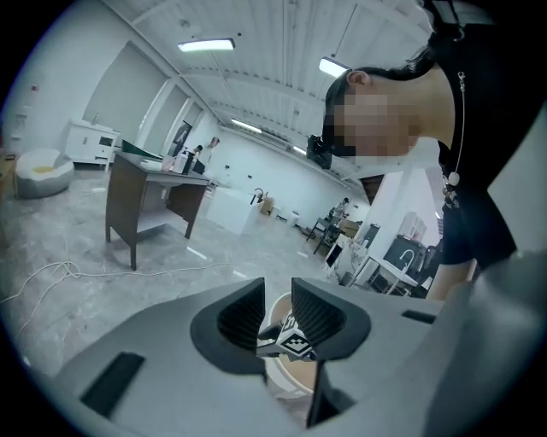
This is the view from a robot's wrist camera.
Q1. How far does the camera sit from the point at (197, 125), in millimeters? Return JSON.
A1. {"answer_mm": 3351}

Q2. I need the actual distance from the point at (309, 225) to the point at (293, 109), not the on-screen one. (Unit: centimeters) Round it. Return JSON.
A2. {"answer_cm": 386}

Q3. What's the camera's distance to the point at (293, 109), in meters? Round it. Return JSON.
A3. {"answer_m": 2.42}

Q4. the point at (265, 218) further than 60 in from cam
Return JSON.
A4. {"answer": true}

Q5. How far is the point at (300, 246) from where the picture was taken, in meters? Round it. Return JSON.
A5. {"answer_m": 3.01}

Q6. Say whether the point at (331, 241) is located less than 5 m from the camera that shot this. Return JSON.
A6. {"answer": true}

